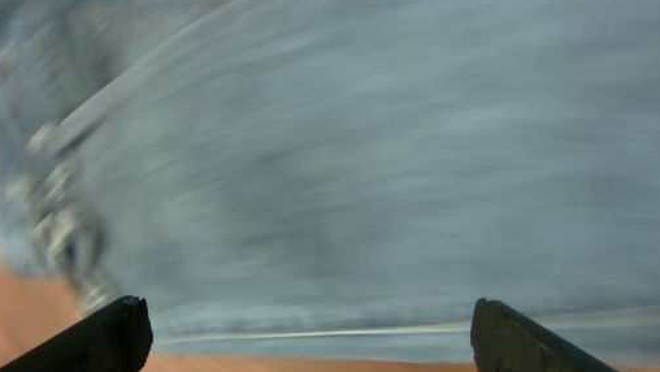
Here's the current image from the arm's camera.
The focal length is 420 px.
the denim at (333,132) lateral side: Right
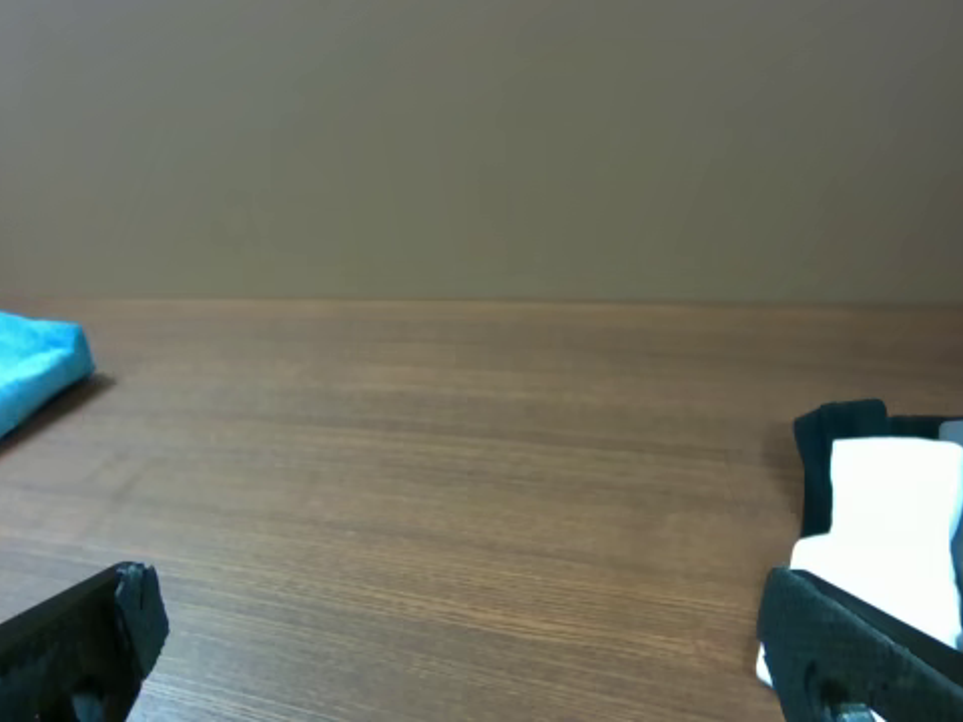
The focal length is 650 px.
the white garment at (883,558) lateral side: Right
